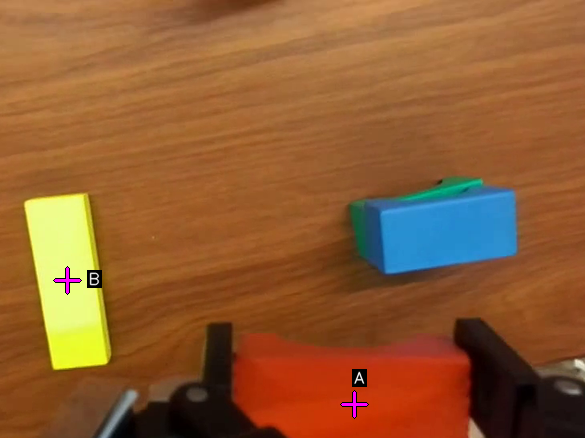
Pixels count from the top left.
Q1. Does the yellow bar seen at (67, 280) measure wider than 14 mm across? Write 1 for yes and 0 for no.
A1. 1

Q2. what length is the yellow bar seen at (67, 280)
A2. 92 mm.

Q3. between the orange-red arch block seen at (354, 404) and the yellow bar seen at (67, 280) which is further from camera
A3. The yellow bar.

